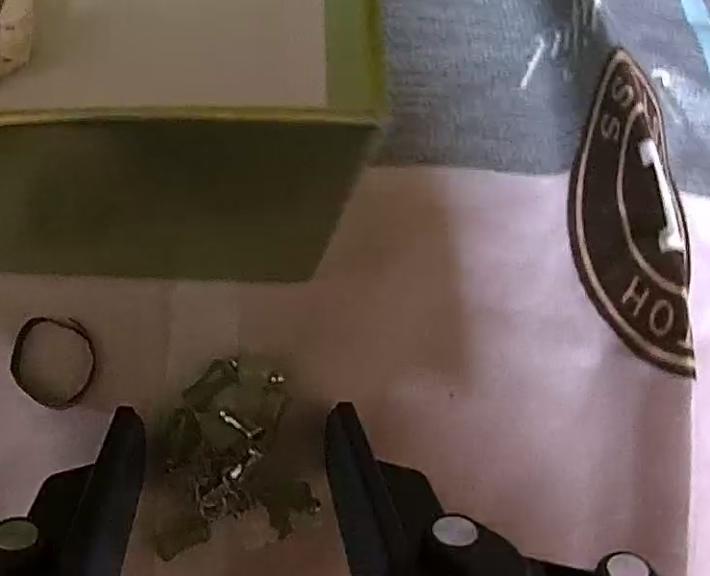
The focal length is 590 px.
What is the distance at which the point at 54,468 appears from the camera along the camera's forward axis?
11.4 centimetres

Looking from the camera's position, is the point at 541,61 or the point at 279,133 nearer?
the point at 279,133

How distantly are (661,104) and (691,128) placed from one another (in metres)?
0.014

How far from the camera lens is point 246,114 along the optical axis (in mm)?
62

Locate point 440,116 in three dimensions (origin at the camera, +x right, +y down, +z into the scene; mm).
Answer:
(24, -45, 152)

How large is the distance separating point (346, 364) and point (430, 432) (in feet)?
0.082

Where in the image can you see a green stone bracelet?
(239, 463)

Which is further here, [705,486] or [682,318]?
[705,486]

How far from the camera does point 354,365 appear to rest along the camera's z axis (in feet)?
0.433

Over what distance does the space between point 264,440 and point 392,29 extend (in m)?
0.115

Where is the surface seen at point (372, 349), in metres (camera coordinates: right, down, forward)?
(0.004, 0.014, 0.134)

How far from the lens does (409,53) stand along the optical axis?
15.5 cm

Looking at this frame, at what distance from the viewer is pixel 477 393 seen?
0.136m

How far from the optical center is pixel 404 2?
0.160 metres

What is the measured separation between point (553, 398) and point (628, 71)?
0.084 meters

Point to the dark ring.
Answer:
(56, 374)

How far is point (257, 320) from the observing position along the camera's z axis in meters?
0.130

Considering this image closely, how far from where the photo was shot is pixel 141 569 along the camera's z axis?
0.112 meters

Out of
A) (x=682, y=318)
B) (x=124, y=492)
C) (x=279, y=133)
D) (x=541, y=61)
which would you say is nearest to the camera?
(x=279, y=133)
